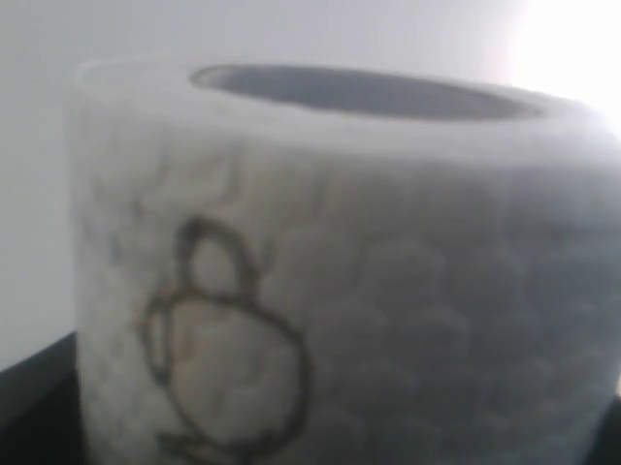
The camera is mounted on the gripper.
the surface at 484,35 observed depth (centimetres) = 65.9
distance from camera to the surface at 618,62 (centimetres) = 87.9
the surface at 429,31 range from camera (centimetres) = 59.2
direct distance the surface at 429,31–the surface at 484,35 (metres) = 0.116
